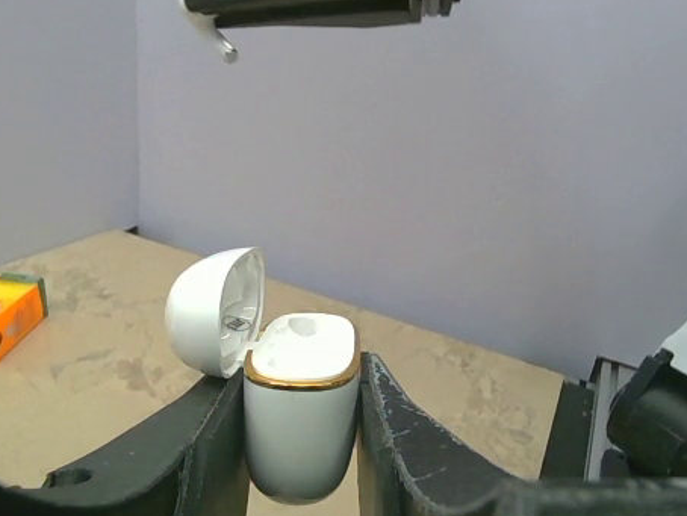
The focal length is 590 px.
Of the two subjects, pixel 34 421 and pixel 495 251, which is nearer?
pixel 34 421

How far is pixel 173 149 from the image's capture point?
91.4cm

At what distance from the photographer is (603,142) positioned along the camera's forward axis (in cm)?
64.8

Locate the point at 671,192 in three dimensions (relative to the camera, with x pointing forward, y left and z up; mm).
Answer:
(634, -351, 70)

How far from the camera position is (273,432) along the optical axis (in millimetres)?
110

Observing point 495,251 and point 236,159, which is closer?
point 495,251

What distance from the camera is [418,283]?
0.793 m

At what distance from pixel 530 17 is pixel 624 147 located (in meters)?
0.173

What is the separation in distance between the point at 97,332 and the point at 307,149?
0.360 m

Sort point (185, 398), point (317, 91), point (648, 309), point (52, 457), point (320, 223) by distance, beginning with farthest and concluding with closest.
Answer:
point (320, 223) → point (317, 91) → point (648, 309) → point (52, 457) → point (185, 398)

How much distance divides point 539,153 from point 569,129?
0.135 feet

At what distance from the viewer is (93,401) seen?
1.749ft

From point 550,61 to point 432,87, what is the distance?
136 millimetres

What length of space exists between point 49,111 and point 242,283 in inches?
30.46

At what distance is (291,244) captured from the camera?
0.865 metres

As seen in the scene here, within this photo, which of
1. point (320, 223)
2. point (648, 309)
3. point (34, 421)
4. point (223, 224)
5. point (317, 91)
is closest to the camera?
point (34, 421)

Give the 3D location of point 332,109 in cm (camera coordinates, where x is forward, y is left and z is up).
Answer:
(77.7, 1.5, 19.3)

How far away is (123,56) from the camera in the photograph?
869 millimetres

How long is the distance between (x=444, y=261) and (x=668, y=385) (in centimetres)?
38.9

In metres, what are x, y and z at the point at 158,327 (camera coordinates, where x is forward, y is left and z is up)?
(0.670, 0.212, -0.080)

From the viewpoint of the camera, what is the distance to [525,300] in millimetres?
736

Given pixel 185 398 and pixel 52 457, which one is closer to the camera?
pixel 185 398

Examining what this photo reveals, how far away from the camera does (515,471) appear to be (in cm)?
52.0
